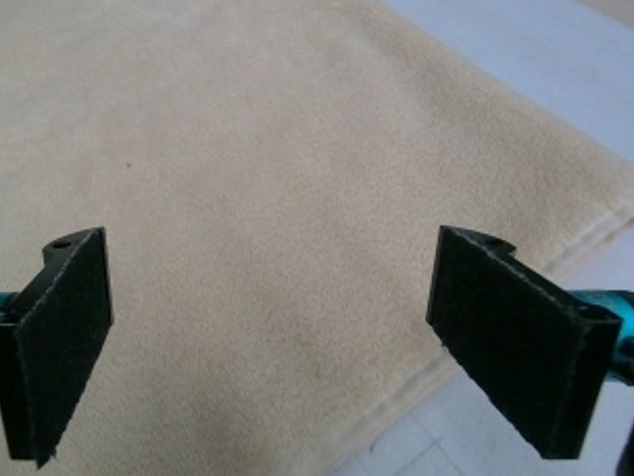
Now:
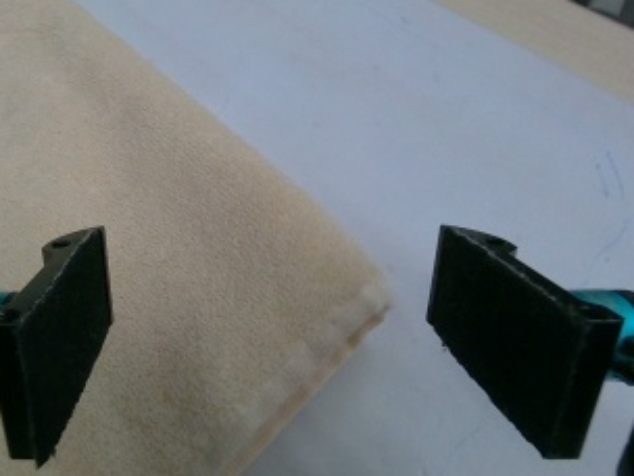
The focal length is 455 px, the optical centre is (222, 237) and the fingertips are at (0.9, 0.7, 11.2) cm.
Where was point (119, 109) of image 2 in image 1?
[421, 68]
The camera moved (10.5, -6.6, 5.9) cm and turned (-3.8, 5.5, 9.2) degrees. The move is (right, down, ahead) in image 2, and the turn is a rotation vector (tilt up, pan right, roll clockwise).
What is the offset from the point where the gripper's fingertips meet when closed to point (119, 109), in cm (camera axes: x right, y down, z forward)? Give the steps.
Same point in image 1: (421, 68)
Lens distortion: small
With the camera's turn undone = (421, 68) rotated by (3.8, -5.5, -9.2) degrees = (345, 13)
Disparity in x = 345 - 119 = 226 px
Pixels from centre = 345 - 222 = 123 px
Depth = (focal length * move right - pixels from centre * move ahead) / disparity = (455 * 10.5 - 123 * 5.9) / 226 = (4777.5 - 725.7) / 226 = 4051.8 / 226 = 17.9 cm
Right of the camera = (x - centre x) * depth / focal length = (119 - 222) * 17.9 / 455 = -4.1 cm
Down from the camera = (y - centre y) * depth / focal length = (109 - 237) * 17.9 / 455 = -5.0 cm
From the fingertips = (right, down, depth) - fingertips = (-4.1, -5.0, 17.9) - (0.9, 0.7, 11.2) = (-5.0, -5.7, 6.7) cm
Between the fingers? no
